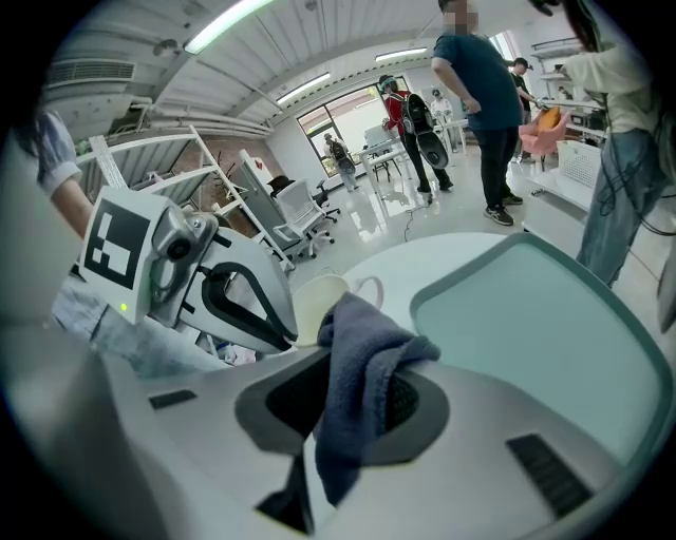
**What's the camera's distance to the dark blue cloth? Round it. Spell it out.**
three inches

